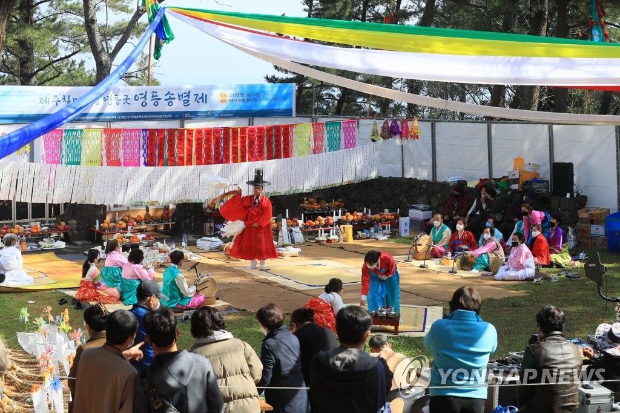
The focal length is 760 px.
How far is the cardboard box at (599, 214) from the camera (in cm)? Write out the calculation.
Endpoints: (588, 213), (610, 213)
True size ≈ 38.9 cm
Apparent size = 610 − 588 = 22 px
Distance from the camera = focal length × true size / apparent size = 760 × 38.9 / 22 = 1343.8 cm
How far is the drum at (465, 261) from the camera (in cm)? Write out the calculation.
Endpoints: (455, 260), (475, 260)
True size ≈ 32.0 cm
Apparent size = 475 − 455 = 20 px
Distance from the camera = focal length × true size / apparent size = 760 × 32.0 / 20 = 1216.0 cm
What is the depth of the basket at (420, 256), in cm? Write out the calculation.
Endpoints: (412, 256), (430, 256)
True size ≈ 32.9 cm
Apparent size = 430 − 412 = 18 px
Distance from the camera = focal length × true size / apparent size = 760 × 32.9 / 18 = 1389.1 cm
